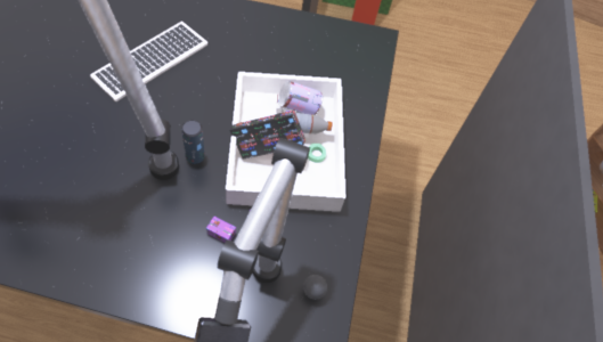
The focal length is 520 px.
Measure the keyboard near <154, 57> to the box near <266, 133>, straight line. Tell me briefly. Around 0.50 m, point to point.
The spot at <214, 222> or the spot at <107, 9>, which one's closer? Tell me briefly. It's the spot at <107, 9>.
which is nearer, the can near <193, 141> or the keyboard near <154, 57>
Tell me briefly. The can is in front.
What distance is the box near <266, 133> from the camera at? Tell me briefly. Around 1.36 m.
The spot at <113, 285> — depth? Tell me briefly. Its depth is about 1.20 m.
From the camera's point of view, is the spot at <223, 231> or the spot at <532, 86> farther away? Tell me briefly. The spot at <532, 86> is further away.
